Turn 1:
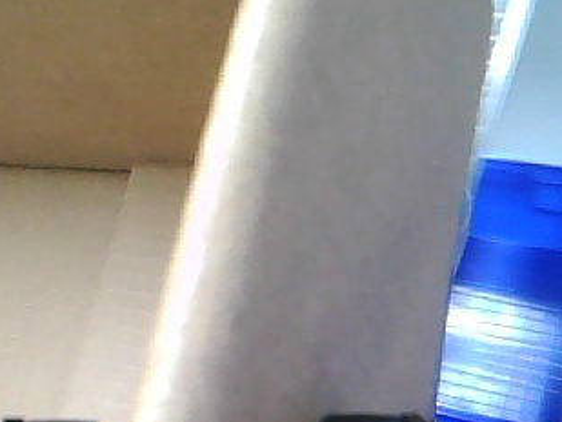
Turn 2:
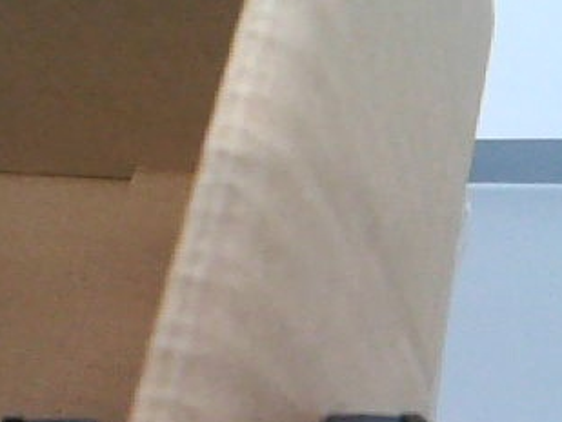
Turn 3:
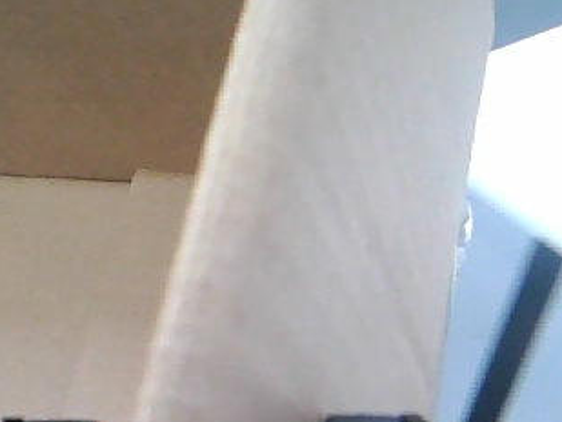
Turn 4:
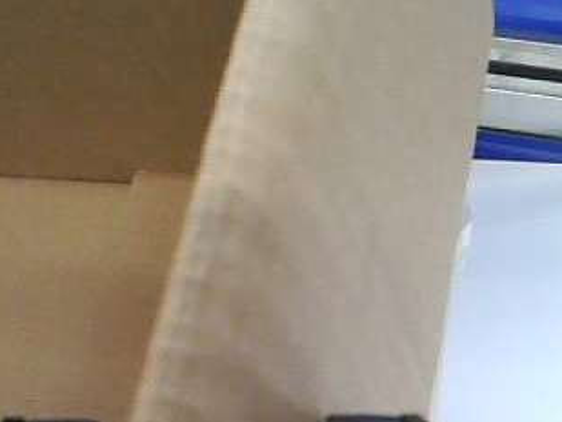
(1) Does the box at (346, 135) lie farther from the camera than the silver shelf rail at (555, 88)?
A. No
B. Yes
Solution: A.
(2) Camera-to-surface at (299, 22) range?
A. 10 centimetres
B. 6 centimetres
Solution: A.
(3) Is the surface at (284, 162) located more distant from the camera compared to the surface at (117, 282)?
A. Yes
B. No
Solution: B.
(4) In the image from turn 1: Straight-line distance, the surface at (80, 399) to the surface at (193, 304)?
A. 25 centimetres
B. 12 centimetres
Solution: A.
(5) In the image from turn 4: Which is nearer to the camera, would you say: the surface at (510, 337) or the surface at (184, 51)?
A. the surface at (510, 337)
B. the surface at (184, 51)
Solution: B.
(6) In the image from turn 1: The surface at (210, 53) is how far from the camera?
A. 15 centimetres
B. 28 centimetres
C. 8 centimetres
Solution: B.
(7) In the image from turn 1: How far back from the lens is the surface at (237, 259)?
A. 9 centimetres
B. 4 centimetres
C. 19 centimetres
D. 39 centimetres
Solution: A.
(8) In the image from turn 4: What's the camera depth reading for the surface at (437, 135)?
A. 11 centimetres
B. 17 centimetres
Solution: B.
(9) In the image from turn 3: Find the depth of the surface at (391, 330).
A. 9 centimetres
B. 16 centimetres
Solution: B.
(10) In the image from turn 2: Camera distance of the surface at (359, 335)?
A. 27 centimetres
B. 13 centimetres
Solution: B.
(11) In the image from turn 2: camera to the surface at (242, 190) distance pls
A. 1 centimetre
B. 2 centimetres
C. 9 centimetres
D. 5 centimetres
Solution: C.
